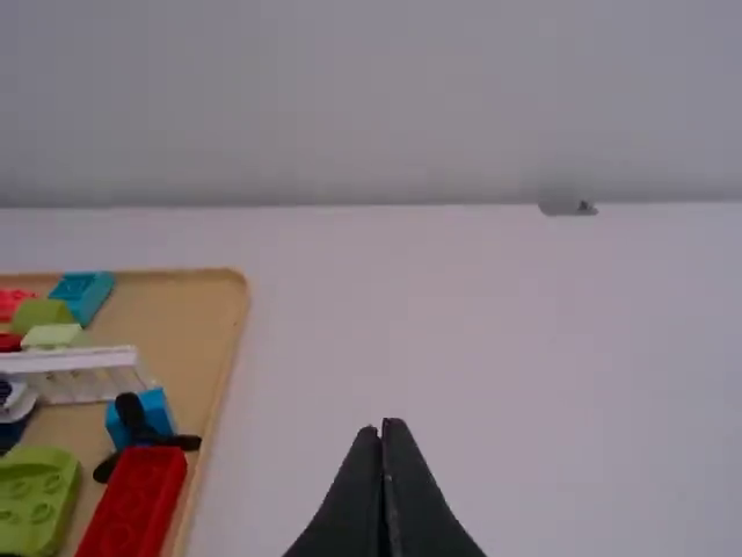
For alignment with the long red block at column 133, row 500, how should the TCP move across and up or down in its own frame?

left by 0.128 metres / down by 0.130 metres

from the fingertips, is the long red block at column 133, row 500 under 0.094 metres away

no

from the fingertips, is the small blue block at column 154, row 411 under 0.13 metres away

no

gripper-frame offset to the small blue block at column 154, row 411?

left by 0.132 metres / down by 0.110 metres / forward by 0.132 metres

